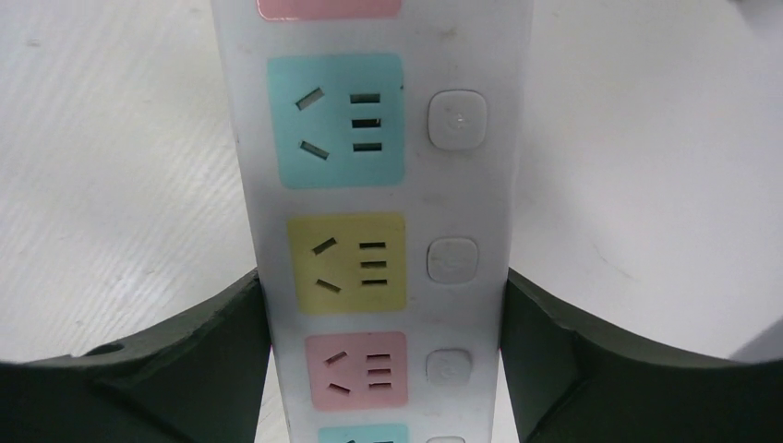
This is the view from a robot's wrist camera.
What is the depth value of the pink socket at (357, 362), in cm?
12.8 cm

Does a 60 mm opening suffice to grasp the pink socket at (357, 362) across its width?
Yes

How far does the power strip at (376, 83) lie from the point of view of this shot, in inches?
3.9 in

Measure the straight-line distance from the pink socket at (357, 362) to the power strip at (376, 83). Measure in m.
0.085 m

